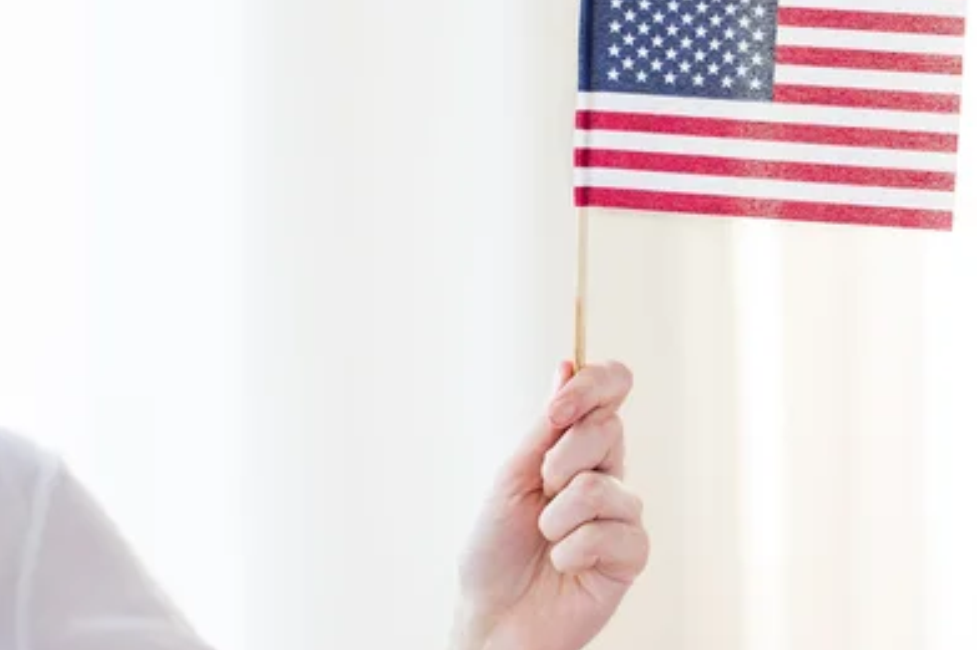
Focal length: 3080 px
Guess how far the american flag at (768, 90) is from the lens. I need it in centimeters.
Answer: Roughly 130.5 centimeters from the viewpoint.
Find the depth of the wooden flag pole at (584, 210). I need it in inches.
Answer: Estimated at 50.0 inches.
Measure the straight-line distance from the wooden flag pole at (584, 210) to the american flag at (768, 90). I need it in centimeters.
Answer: I'd say 10.1 centimeters.
